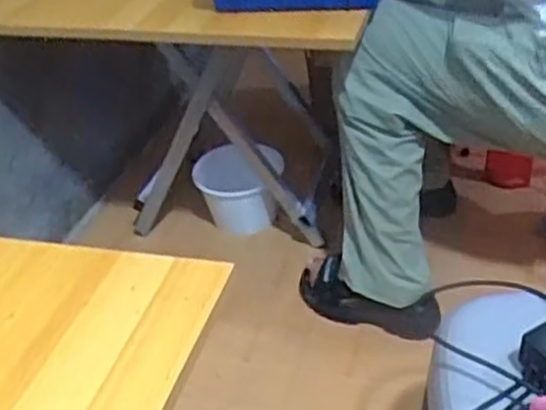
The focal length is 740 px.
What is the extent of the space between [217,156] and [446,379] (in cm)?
74.0

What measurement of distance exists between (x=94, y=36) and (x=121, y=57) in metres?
0.26

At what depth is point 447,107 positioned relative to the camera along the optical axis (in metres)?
0.99

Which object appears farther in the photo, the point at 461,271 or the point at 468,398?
the point at 461,271

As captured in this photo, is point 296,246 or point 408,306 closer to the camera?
point 408,306

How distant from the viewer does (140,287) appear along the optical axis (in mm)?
568

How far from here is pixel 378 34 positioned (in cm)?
102.8

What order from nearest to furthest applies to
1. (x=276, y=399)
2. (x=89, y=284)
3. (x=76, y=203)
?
(x=89, y=284), (x=276, y=399), (x=76, y=203)

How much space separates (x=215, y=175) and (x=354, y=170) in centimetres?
39.0

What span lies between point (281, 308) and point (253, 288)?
0.08 m

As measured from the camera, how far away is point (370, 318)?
1210 mm

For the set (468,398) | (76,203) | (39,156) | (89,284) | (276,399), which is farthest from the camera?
(76,203)

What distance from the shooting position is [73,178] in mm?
1459

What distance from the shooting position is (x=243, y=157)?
53.53 inches

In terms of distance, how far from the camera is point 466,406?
720mm

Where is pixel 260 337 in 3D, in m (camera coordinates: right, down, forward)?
(-0.019, 0.219, 1.239)

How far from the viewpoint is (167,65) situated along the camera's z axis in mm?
1259

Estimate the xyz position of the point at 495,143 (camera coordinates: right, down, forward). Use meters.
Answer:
(0.316, -0.087, 1.028)

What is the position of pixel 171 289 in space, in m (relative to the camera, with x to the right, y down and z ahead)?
(-0.075, 0.063, 0.560)

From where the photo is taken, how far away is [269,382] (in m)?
1.15

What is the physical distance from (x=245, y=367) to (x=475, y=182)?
599 millimetres

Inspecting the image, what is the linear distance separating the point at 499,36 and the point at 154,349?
63.0cm

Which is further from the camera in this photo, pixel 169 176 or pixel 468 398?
pixel 169 176
